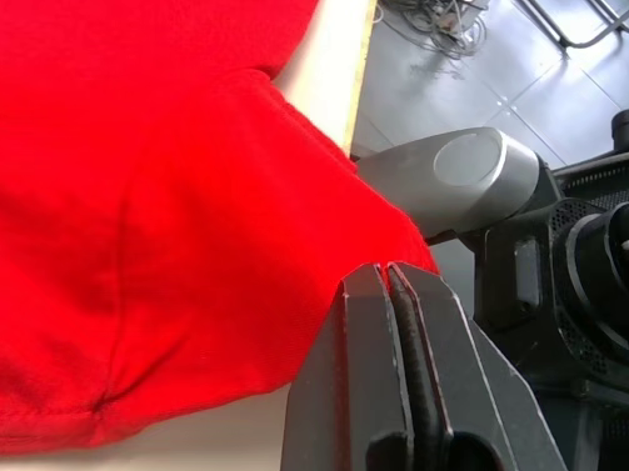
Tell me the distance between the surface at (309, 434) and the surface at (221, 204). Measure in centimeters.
roughly 7.3 centimeters
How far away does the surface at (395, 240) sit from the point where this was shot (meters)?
Roughly 0.109 meters.
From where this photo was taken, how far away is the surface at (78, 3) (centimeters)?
Roughly 17.4 centimeters from the viewpoint.
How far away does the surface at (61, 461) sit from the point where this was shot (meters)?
Close to 0.115 meters.
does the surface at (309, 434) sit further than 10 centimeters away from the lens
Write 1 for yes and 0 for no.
0
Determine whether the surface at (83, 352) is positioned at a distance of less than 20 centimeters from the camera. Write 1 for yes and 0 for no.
1
